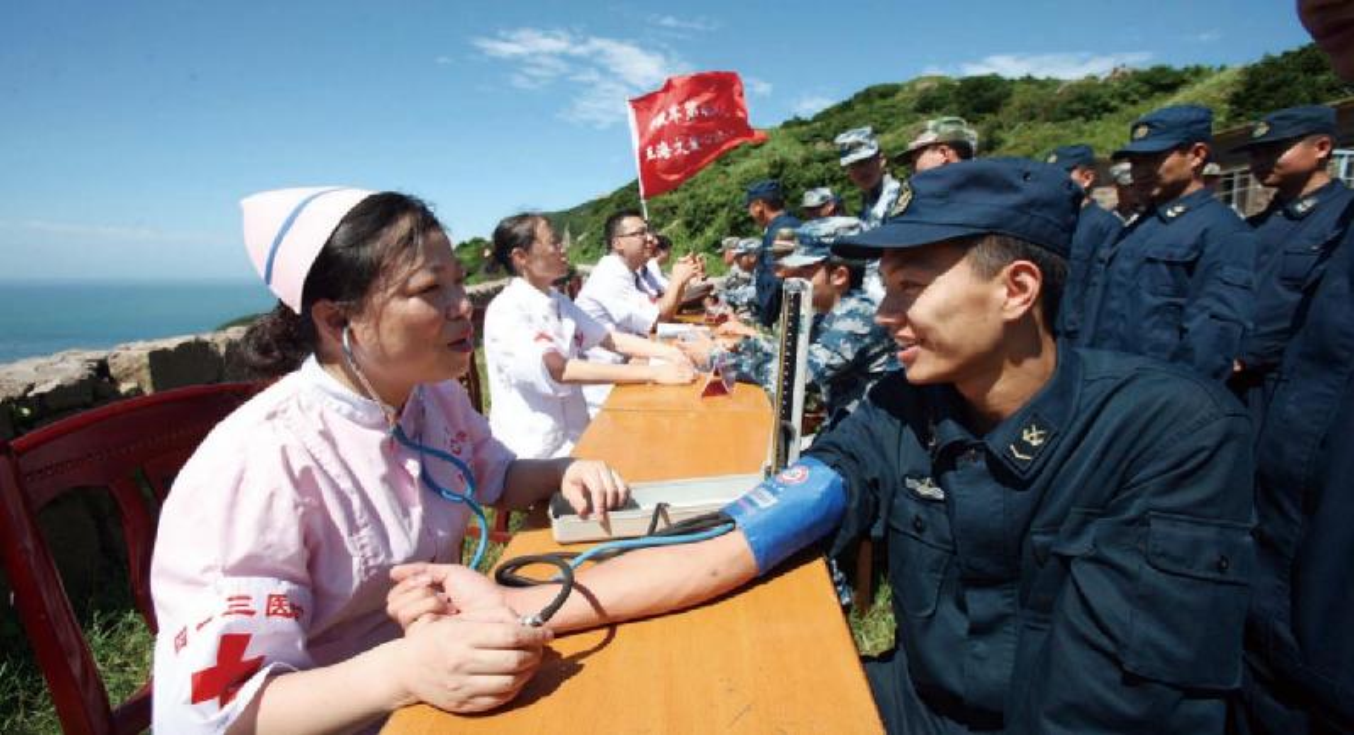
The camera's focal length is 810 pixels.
Find which of the blue blood pressure cuff near (790, 510) and the soldier in blue uniform near (1175, 258) lies farther from the camera.

the soldier in blue uniform

Planning a pinch grasp: is the soldier in blue uniform near (1175, 258) narrower than the 2 feet finger gap?

yes

